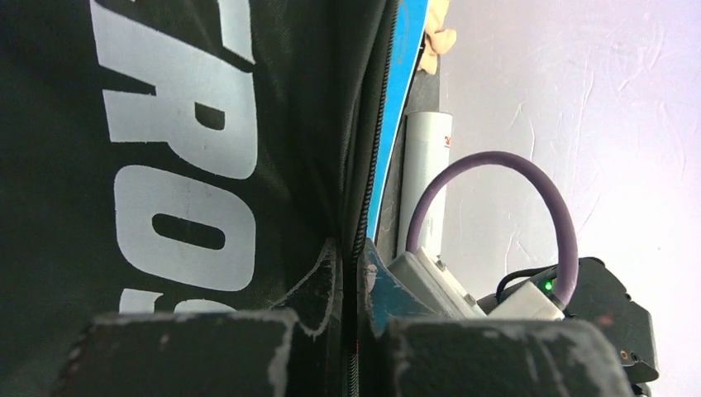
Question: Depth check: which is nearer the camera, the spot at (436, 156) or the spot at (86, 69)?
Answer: The spot at (86, 69)

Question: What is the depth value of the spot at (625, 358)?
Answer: 179 millimetres

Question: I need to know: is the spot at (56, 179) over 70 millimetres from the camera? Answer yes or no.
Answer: Yes

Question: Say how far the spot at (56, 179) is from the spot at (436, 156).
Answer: 418 millimetres

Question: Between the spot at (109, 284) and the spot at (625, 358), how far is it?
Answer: 270 millimetres

